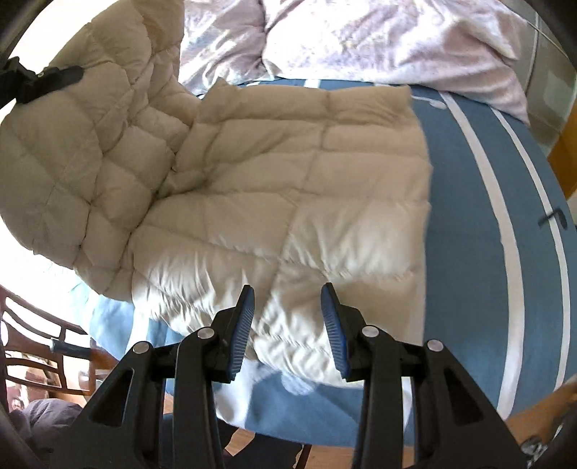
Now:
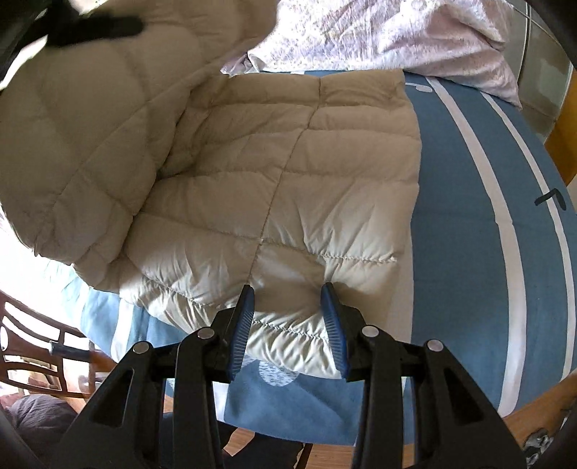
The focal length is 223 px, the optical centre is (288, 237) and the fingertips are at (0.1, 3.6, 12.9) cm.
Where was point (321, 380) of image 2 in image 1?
[339, 389]
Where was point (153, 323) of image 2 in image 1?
[171, 334]
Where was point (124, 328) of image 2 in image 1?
[139, 337]
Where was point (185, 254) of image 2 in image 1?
[206, 271]
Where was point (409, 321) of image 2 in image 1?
[420, 336]
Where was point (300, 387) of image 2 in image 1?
[320, 396]
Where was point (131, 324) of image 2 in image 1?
[147, 333]
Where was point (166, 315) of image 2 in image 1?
[188, 329]
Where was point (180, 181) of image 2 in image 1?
[194, 199]
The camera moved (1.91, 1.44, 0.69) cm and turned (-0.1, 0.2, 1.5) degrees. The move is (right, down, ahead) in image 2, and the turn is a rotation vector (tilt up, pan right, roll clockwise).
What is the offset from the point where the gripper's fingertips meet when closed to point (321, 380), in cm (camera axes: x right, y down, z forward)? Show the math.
Same point in image 1: (339, 389)
Lens distortion: too large to triangulate
Depth by eye ≈ 13.7 cm
Right of the camera ≈ 2.4 cm
Down from the camera ≈ 10.4 cm
Offset = (right, down, depth) - fingertips = (2.4, 10.4, 13.7) - (0.1, 3.6, 12.9) = (2.3, 6.8, 0.8) cm
Between the fingers? no
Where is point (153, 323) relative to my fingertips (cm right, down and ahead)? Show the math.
Same point in image 1: (171, 334)
Lens distortion: too large to triangulate
Depth by eye ≈ 18.2 cm
Right of the camera ≈ -13.6 cm
Down from the camera ≈ 8.6 cm
Offset = (right, down, depth) - fingertips = (-13.6, 8.6, 18.2) - (0.1, 3.6, 12.9) = (-13.7, 5.0, 5.3) cm
Between the fingers? no
